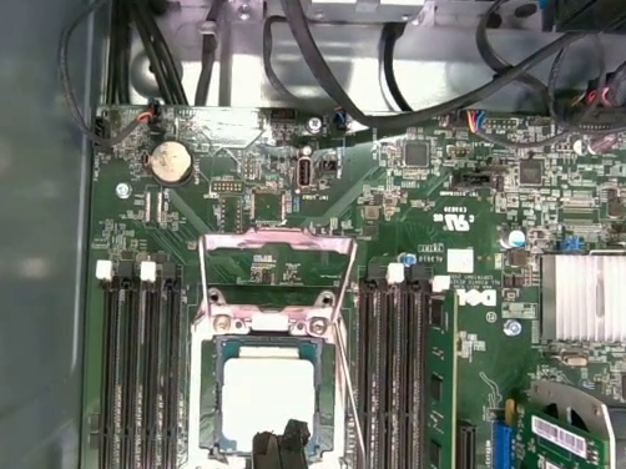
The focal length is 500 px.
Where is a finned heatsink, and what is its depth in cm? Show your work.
Location: (592, 294)
Edges: (593, 255), (593, 341)
Size in pixels = 341 − 255 = 86 px
Physical size ≈ 4.2 cm
Depth = focal length × physical size ÷ size in pixels = 500 × 4.2 ÷ 86 = 24.4 cm
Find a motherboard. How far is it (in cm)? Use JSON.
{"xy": [423, 294], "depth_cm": 24.1}
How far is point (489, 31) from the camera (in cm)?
27.0
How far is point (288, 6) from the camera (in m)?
0.182
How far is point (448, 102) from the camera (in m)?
0.243
